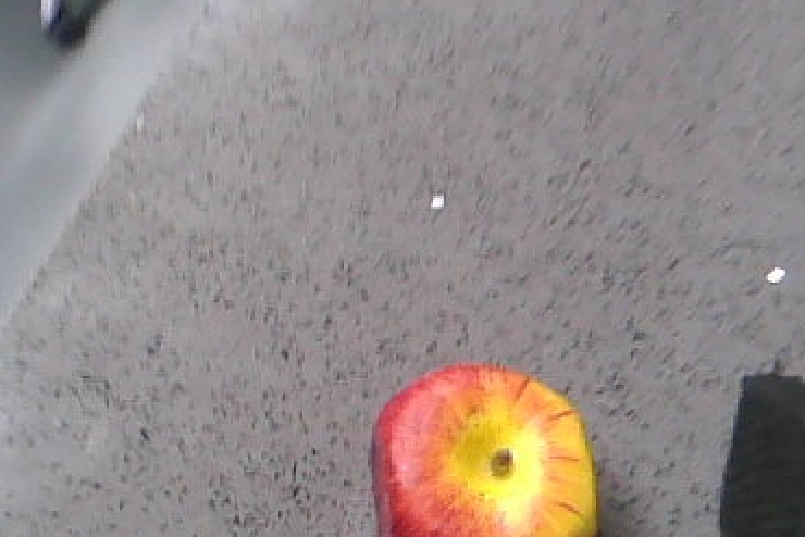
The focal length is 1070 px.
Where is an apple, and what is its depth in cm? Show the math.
Location: (488, 507)
Edge pixels: (375, 490), (597, 490)
Size in pixels = 597 − 375 = 222 px
True size ≈ 6.6 cm
Distance = focal length × true size / size in pixels = 1070 × 6.6 / 222 = 31.8 cm
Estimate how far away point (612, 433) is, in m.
0.394
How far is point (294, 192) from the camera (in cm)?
44.0
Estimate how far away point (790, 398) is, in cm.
10.6
